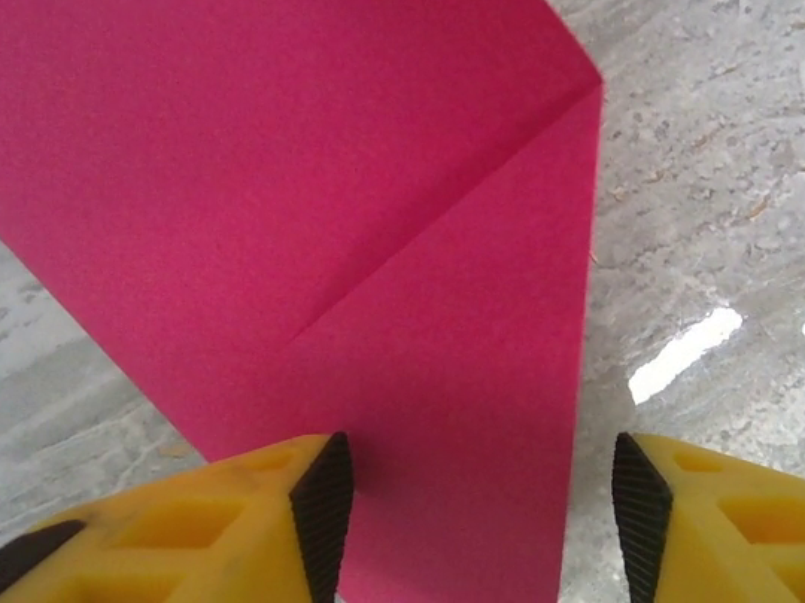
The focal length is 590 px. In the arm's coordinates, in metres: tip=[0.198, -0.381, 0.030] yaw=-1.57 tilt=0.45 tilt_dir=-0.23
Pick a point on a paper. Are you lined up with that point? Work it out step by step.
Paper: at (295, 171)
Going straight down, the gripper lands at: (475, 443)
Error right in the picture ≈ -0.031 m
Error up in the picture ≈ 0.048 m
Picture right, in the arm's axes = (cos(yaw), sin(yaw)) = (cos(-1.57), sin(-1.57)) = (0.001, -1.000)
Picture up, in the arm's axes = (-sin(yaw), cos(yaw)) = (1.000, 0.001)
Move = error right × picture right + error up × picture up = -0.031 × (0.001, -1.000) + 0.048 × (1.000, 0.001) = (0.048, 0.031) m
New position = tip + move = (0.198, -0.381) + (0.048, 0.031) = (0.246, -0.350) m
Distance to move = √(0.048² + 0.031²) = 0.057 m
Lined up (within 0.02 m)? 0.057 ≥ 0.02, so no
